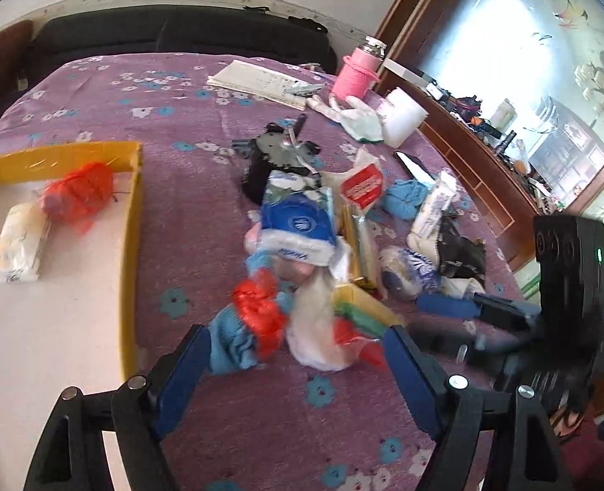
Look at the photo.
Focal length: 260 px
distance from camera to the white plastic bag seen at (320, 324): 6.6in
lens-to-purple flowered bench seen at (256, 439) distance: 4.9in
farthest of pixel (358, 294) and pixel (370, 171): Pixel (370, 171)
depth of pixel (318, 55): 50.4in
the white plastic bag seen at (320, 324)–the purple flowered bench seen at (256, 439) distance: 3.4in
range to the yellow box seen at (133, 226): 5.8in
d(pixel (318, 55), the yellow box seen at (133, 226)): 63.9in
